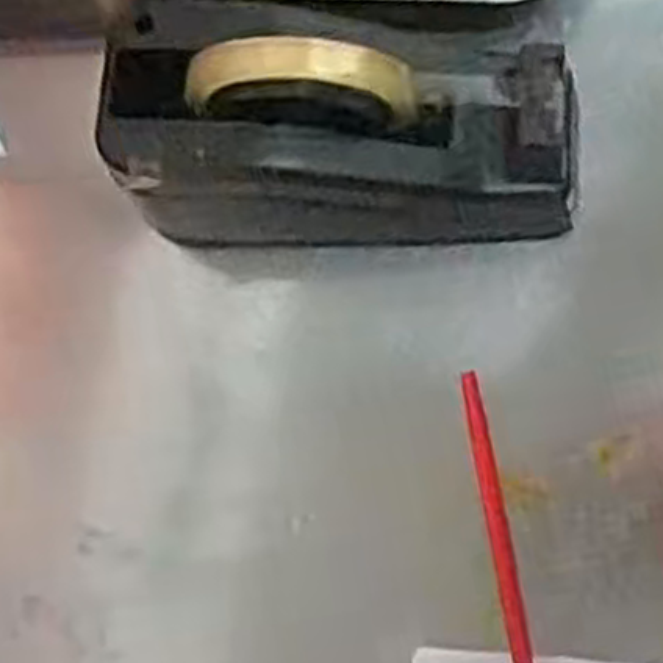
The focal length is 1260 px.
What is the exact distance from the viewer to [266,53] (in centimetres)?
47.2

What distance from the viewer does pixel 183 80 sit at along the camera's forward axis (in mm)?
502

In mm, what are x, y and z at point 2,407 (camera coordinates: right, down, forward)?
(-295, 64, 1183)

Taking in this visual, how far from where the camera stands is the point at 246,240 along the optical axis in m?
0.572

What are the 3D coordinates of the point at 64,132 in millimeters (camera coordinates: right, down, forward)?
(-222, -168, 1059)

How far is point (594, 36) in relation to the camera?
0.564 meters

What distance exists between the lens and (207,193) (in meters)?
0.515

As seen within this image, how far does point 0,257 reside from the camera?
1.117m

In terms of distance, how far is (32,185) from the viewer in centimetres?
108.4

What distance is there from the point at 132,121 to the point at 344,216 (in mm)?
98

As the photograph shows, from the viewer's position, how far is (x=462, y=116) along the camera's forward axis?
1.622ft

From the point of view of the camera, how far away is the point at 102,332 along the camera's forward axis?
118.3cm

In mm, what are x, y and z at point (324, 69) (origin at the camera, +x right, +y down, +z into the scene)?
(-3, -101, 478)
